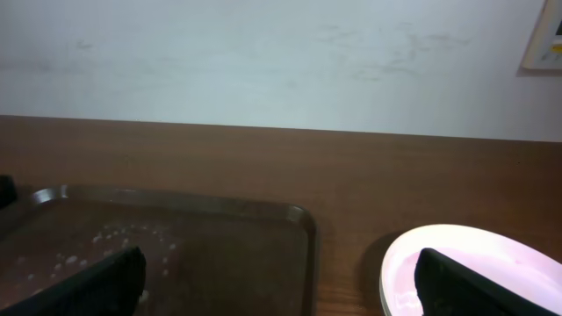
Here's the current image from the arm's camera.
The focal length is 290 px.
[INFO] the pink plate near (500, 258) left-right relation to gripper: right
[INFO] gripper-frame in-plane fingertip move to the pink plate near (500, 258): 23.0 cm to the right, 14.6 cm down
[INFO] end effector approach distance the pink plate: 15.2 cm
